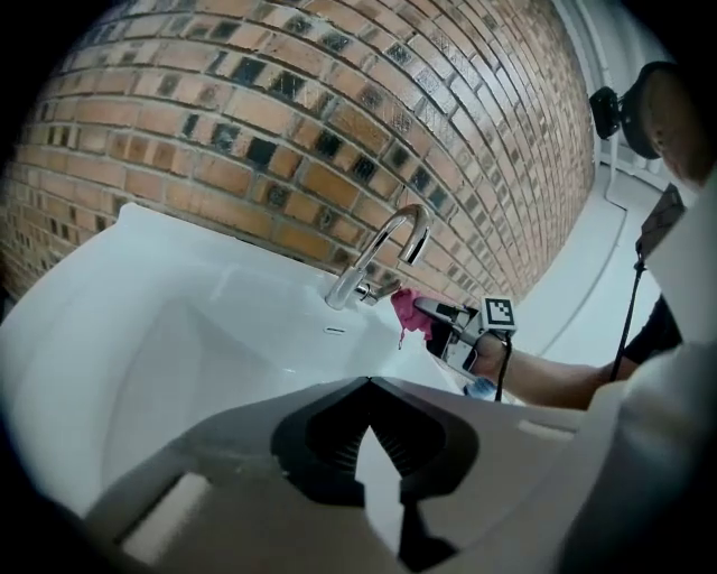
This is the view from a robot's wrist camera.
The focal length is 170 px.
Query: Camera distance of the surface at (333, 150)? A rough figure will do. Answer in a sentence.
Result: I'd estimate 249 millimetres.
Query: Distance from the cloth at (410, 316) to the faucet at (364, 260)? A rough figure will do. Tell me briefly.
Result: Around 144 millimetres, point to point.
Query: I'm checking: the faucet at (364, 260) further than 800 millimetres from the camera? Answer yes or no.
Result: No
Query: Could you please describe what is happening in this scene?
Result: A person is using a hand-held gripper to hold a piece of cloth near the tap of a sink. The sink stands against a brick wall, and the jaws of another gripper are visible at the bottom of the view.
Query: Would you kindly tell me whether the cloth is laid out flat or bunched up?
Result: The cloth is bunched up in the gripper.
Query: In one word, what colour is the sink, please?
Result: White
